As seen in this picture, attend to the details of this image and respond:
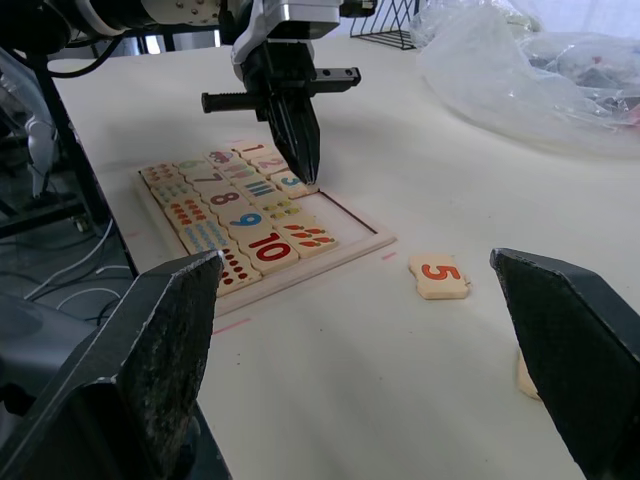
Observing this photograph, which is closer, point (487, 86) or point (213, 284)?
point (213, 284)

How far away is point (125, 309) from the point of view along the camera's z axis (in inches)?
2.59

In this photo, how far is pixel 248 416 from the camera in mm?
160

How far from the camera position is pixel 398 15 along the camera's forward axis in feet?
3.32

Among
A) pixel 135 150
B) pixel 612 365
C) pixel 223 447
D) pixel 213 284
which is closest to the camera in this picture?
pixel 612 365

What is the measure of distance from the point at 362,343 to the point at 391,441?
0.160ft

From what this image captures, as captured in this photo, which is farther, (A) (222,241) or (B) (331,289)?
(A) (222,241)

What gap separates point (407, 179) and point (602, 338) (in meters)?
0.28

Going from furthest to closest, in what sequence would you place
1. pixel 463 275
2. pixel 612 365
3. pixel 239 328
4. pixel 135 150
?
pixel 135 150, pixel 463 275, pixel 239 328, pixel 612 365

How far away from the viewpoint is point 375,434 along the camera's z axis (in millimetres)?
153

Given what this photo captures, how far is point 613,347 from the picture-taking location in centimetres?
6.1

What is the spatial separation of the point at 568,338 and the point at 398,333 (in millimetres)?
128

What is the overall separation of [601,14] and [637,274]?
725mm

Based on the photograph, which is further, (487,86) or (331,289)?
(487,86)

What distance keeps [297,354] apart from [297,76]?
0.19 m

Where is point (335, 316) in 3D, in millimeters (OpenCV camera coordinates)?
(8, 41, 204)

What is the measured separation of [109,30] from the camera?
1.065ft

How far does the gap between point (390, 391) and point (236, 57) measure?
0.26 meters

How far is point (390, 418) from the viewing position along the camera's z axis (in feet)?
0.52

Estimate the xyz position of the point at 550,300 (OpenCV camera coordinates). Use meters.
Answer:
(0.046, 0.012, 0.077)

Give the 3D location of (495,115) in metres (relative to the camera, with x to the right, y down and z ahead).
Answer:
(0.194, -0.136, 0.427)

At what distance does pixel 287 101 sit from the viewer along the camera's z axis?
28.7 cm

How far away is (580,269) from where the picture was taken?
0.08 m
